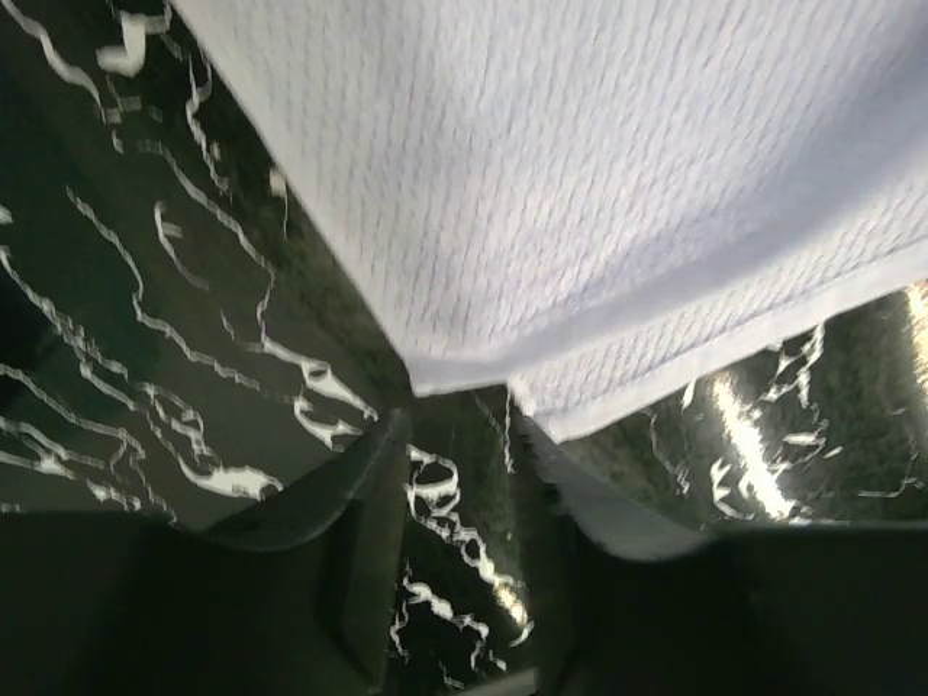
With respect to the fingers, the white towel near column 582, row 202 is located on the right.
